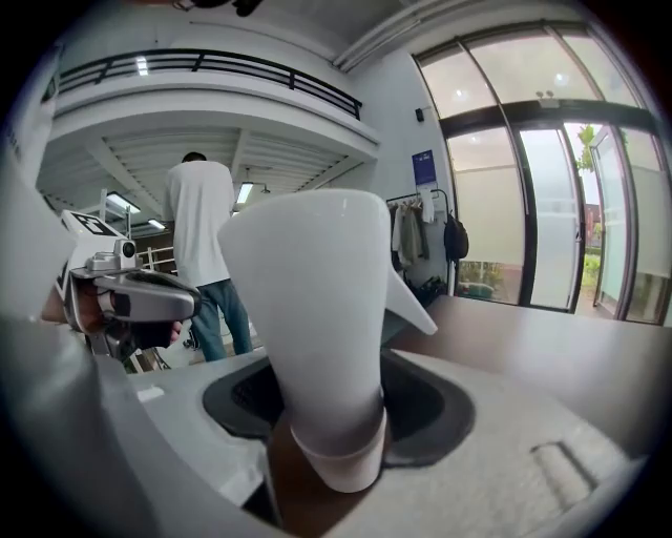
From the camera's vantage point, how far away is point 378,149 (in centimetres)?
208.5

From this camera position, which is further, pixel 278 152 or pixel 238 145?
pixel 278 152

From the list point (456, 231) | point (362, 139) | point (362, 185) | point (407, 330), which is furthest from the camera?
point (362, 185)

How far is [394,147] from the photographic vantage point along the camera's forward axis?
1892 mm

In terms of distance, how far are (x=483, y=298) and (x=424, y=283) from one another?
952 mm

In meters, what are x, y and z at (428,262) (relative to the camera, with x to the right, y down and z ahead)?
(1.170, -0.136, 1.922)

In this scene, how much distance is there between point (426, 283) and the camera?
5.907ft

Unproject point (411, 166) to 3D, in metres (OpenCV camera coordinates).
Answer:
(0.959, -1.421, 1.799)

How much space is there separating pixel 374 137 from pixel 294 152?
1.273 m

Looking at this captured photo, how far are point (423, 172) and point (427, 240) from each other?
0.877 metres

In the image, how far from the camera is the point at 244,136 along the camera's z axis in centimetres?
132.3

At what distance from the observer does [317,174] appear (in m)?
3.093

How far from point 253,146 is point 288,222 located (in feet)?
9.048

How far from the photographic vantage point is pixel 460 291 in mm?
1961

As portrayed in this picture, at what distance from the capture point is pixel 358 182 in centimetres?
252.0

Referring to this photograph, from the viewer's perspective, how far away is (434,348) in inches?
9.79

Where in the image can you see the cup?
(306,283)

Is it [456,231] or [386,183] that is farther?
[386,183]
